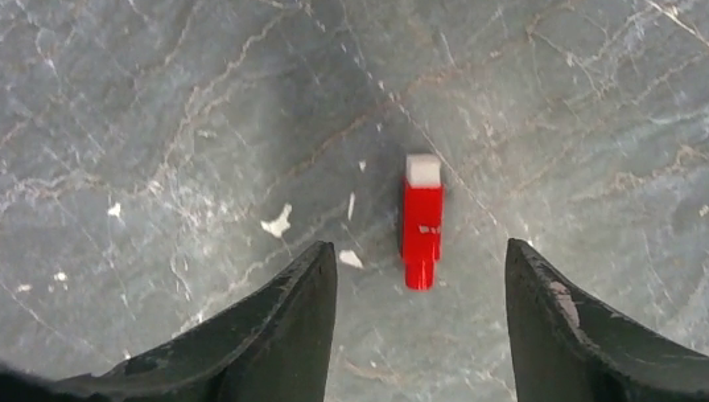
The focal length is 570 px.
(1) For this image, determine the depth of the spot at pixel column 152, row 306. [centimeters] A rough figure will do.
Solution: 18
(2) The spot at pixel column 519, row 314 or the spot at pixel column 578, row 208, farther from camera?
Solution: spot at pixel column 578, row 208
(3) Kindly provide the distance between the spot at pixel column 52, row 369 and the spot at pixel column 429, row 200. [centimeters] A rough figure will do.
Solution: 13
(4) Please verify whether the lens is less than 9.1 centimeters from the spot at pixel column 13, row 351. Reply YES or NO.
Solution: NO.
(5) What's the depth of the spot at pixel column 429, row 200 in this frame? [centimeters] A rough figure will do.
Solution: 17
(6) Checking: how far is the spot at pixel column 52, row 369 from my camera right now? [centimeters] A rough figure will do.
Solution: 19
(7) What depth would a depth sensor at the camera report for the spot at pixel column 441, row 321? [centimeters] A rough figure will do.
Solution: 19
